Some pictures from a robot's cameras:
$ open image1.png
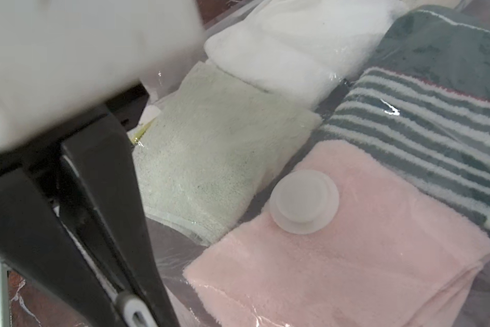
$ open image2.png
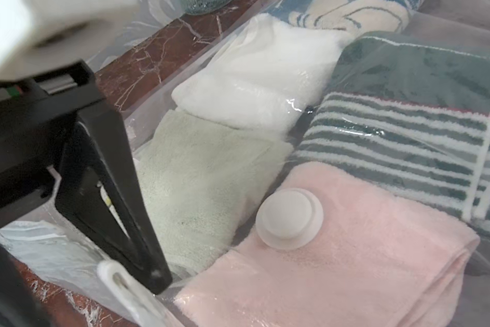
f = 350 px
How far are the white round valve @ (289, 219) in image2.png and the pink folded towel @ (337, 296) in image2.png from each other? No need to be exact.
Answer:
My estimate is 0.07m.
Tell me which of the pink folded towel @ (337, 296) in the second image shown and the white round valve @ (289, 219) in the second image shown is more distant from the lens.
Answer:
The white round valve is further away.
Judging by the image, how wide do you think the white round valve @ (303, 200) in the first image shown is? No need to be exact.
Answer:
It's about 0.06m across.
